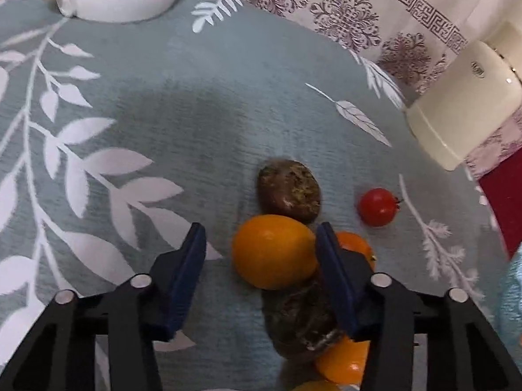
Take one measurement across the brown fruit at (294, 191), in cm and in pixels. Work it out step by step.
Actual span ~ 4.1 cm
Endpoints: (256, 181), (321, 198)
Apparent span = sqrt((321 - 256)**2 + (198 - 181)**2) = 67 px
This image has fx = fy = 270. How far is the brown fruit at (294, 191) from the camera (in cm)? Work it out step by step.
Distance = focal length * actual span / apparent span = 270 * 4.1 / 67 = 16.5 cm
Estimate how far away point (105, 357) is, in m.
0.08
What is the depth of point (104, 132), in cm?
14.1
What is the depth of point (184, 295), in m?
0.08
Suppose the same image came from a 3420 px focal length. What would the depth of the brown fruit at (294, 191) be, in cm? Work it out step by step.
Distance = focal length * actual span / apparent span = 3420 * 4.1 / 67 = 209.3 cm
